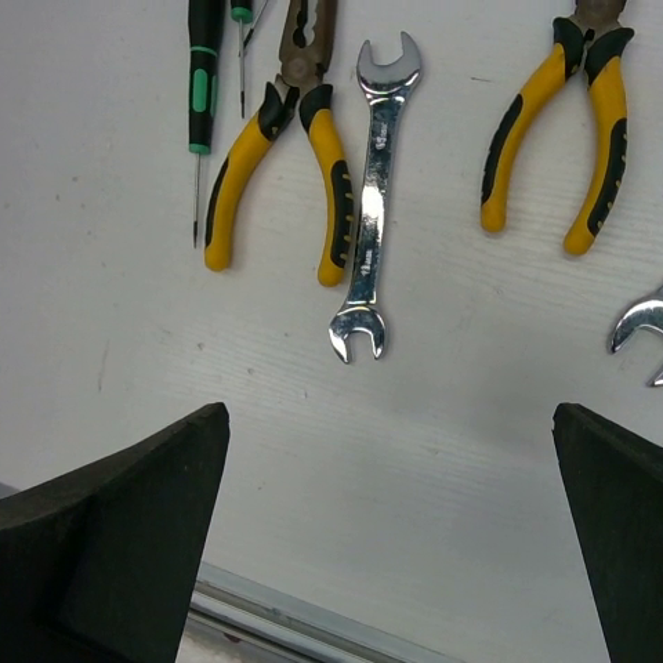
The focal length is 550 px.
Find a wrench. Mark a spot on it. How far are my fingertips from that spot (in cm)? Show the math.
Where the fingertips would meet: at (387, 420), depth ≈ 14.9 cm
Wrench: at (386, 83), depth ≈ 25.7 cm
Forward = object depth - fingertip depth = 25.7 - 14.9 = 10.8 cm
Right of the fingertips ≈ -0.2 cm
Down from the fingertips ≈ -14.3 cm
Straight-line distance = √(forward² + right² + down²) = √(10.8² + (-0.2)² + (-14.3)²) = 17.9 cm
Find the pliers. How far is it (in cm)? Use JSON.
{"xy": [591, 31], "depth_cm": 22.9}
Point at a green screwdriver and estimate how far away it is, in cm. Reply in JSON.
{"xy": [212, 35], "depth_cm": 27.1}
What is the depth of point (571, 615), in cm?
24.8
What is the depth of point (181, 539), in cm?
11.8
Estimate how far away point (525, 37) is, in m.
0.244
